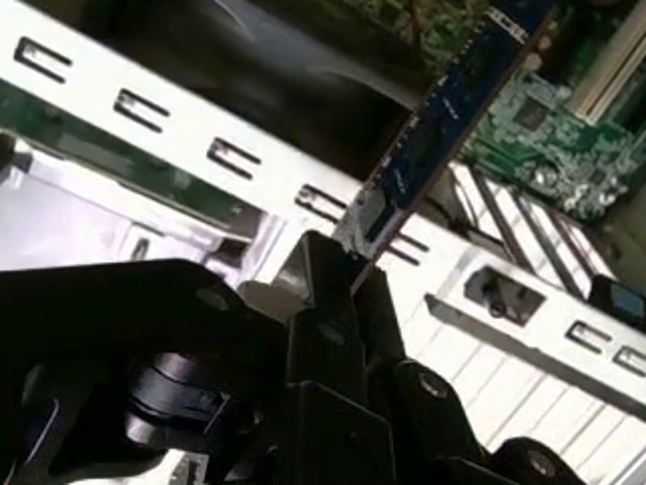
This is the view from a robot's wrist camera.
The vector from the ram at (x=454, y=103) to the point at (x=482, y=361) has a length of 27.7 centimetres.
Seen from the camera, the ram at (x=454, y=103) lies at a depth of 14.4 centimetres.
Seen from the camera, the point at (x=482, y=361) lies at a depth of 40.1 centimetres.
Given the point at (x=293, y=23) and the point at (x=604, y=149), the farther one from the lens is the point at (x=604, y=149).
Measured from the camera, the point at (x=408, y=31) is 32.2 centimetres away.
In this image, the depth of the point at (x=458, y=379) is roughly 40.5 centimetres.
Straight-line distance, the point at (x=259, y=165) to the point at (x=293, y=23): 3.3 centimetres.
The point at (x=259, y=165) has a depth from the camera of 17.7 centimetres.
